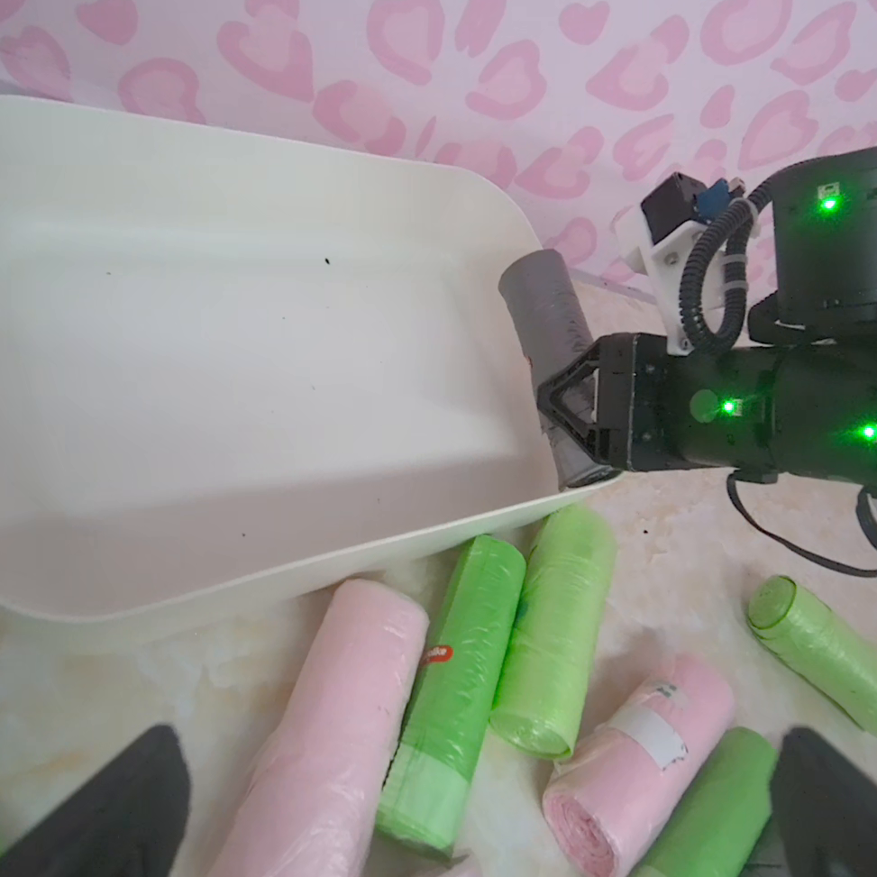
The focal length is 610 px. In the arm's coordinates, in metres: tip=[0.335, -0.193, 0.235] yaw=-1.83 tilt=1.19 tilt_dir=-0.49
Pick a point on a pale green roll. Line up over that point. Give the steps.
Pale green roll: at (542, 689)
Spot straight below the gripper: (229, 851)
Gap right in the picture ≈ 0.138 m
Gap up in the picture ≈ 0.068 m
Picture right, in the arm's axes = (cos(yaw), sin(yaw)) = (cos(-1.83), sin(-1.83)) = (-0.256, -0.967)
Picture up, in the arm's axes = (-sin(yaw), cos(yaw)) = (0.967, -0.256)
Move = gap right × picture right + gap up × picture up = 0.138 × (-0.256, -0.967) + 0.068 × (0.967, -0.256) = (0.030, -0.151) m
New position = tip + move = (0.335, -0.193) + (0.030, -0.151) = (0.365, -0.344) m
Distance to move = √(0.030² + (-0.151)²) = 0.154 m
Already lined up (within 0.02 m)? 0.154 ≥ 0.02, so no
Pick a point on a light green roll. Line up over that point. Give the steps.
Light green roll: at (813, 640)
Spot straight below the gripper: (229, 851)
Gap right in the picture ≈ 0.388 m
Gap up in the picture ≈ 0.131 m
Picture right, in the arm's axes = (cos(yaw), sin(yaw)) = (cos(-1.83), sin(-1.83)) = (-0.256, -0.967)
Picture up, in the arm's axes = (-sin(yaw), cos(yaw)) = (0.967, -0.256)
Move = gap right × picture right + gap up × picture up = 0.388 × (-0.256, -0.967) + 0.131 × (0.967, -0.256) = (0.027, -0.409) m
New position = tip + move = (0.335, -0.193) + (0.027, -0.409) = (0.362, -0.602) m
Distance to move = √(0.027² + (-0.409)²) = 0.410 m
Already lined up (within 0.02 m)? 0.410 ≥ 0.02, so no
